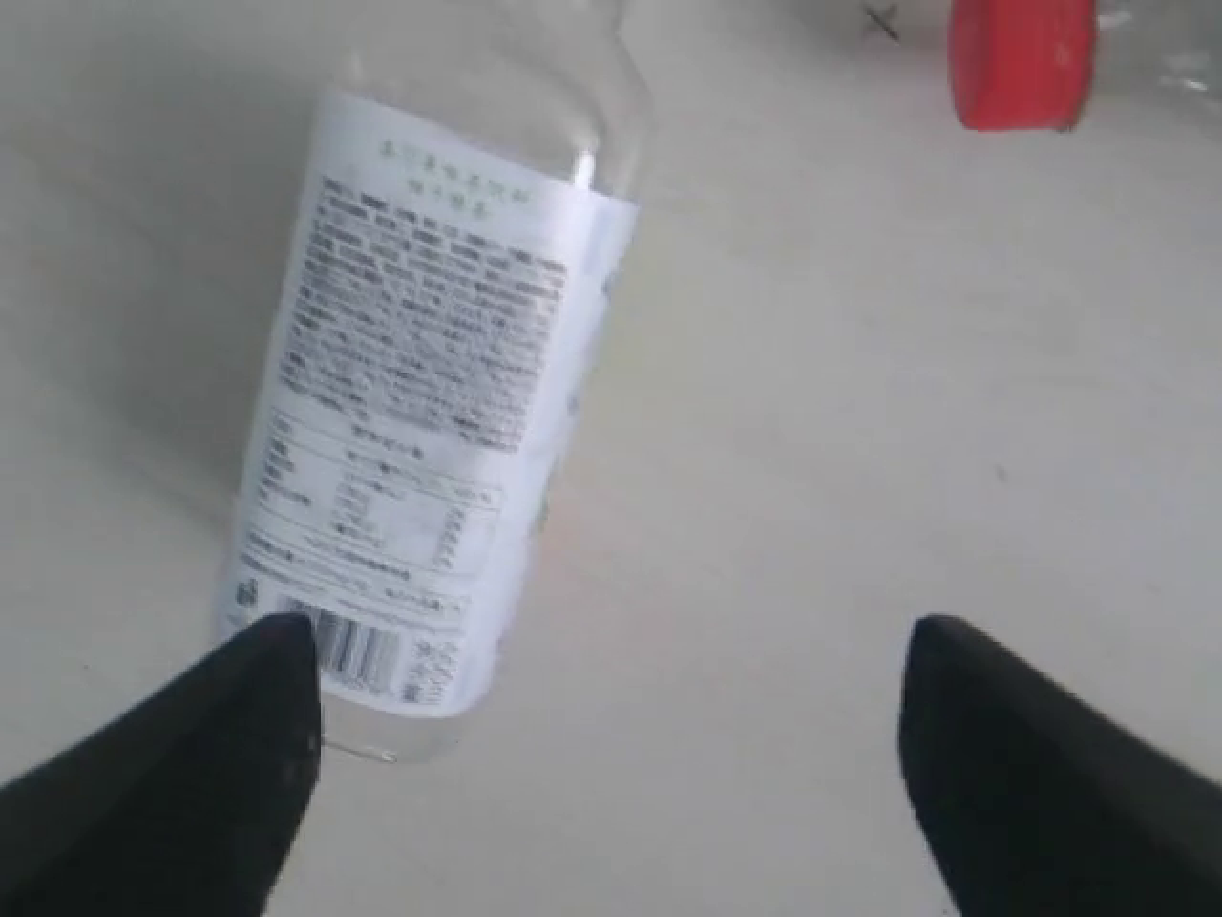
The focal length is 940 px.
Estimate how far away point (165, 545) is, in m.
0.263
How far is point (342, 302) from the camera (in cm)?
17.2
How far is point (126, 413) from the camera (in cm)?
25.4
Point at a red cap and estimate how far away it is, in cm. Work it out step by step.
Pixel: (1020, 52)
Opposite edges: (951, 64), (1091, 64)
Span in pixels = 1091 - 951 = 140 px
Physical span: about 2.5 cm
Depth = focal length * physical span / span in pixels = 940 * 2.5 / 140 = 16.8 cm
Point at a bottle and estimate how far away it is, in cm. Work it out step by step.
Pixel: (468, 211)
Opposite edges: (274, 333), (576, 396)
Span in pixels = sqrt((576 - 274)^2 + (396 - 333)^2) = 309 px
Physical span: about 5.9 cm
Depth = focal length * physical span / span in pixels = 940 * 5.9 / 309 = 17.9 cm
